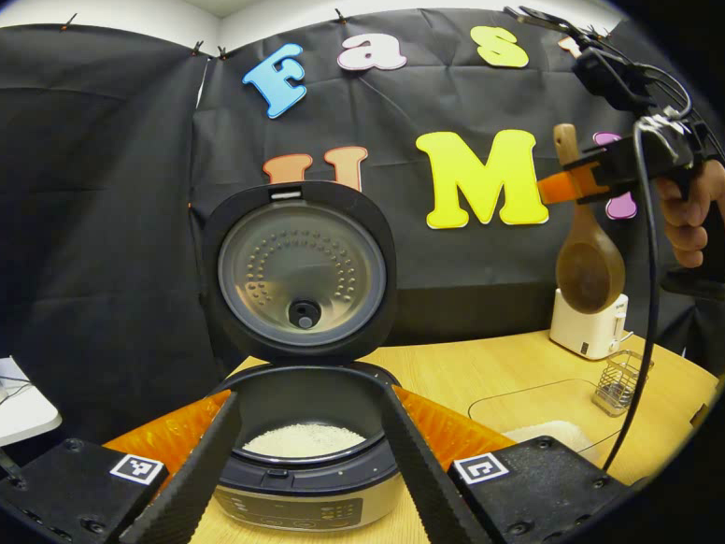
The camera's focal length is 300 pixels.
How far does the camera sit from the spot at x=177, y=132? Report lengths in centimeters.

76.2cm, roughly.

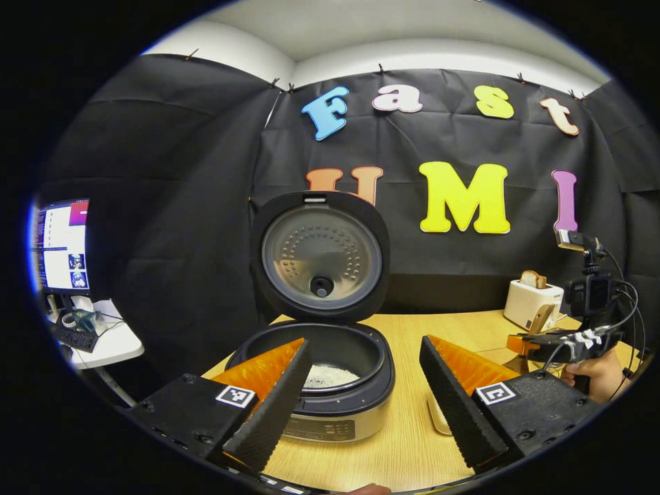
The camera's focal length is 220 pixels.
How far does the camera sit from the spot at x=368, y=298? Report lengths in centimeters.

32.8cm, roughly.

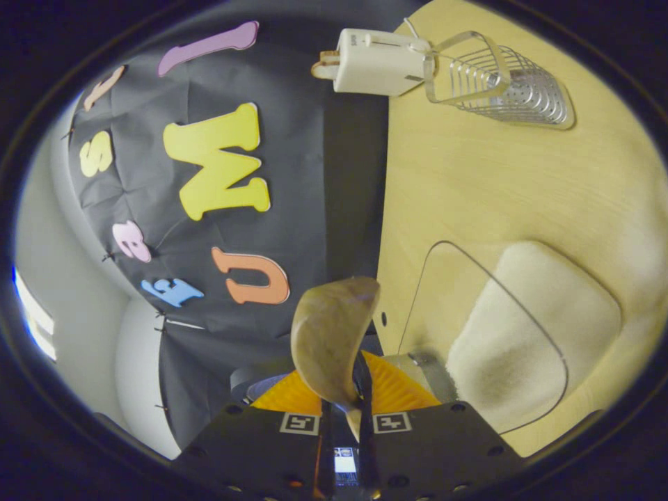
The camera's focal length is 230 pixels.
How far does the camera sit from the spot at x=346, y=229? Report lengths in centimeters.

70.3cm, roughly.

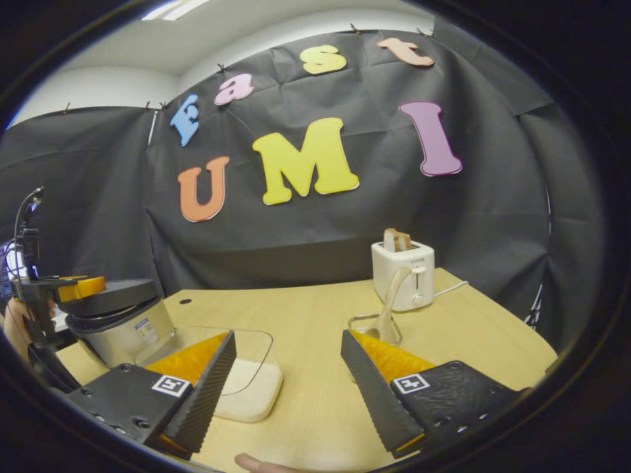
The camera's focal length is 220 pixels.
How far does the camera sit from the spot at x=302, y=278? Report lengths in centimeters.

77.9cm, roughly.

